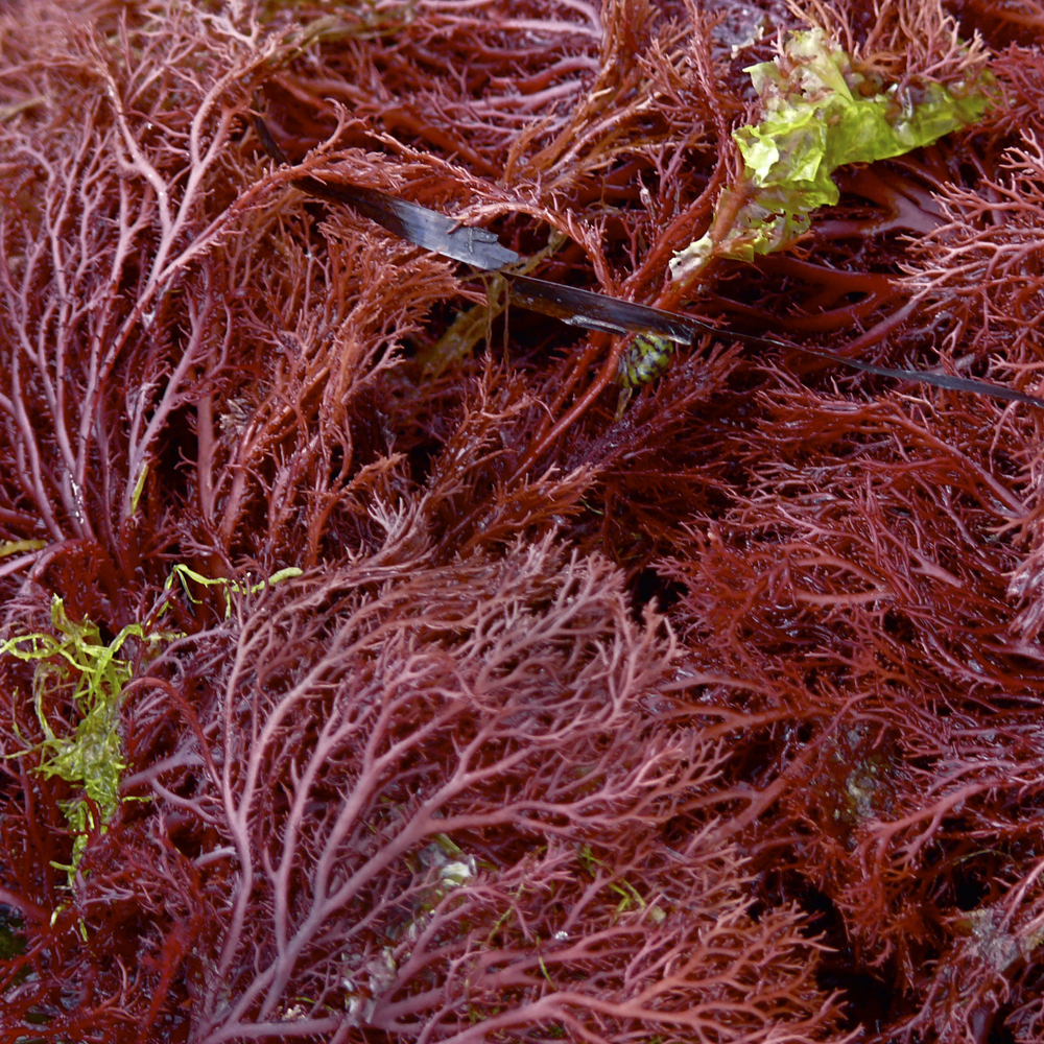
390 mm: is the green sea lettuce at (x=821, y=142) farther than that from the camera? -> No
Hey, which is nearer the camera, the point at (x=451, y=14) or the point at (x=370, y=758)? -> The point at (x=370, y=758)
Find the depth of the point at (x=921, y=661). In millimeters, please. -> About 221 mm
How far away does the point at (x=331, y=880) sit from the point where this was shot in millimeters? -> About 199 mm
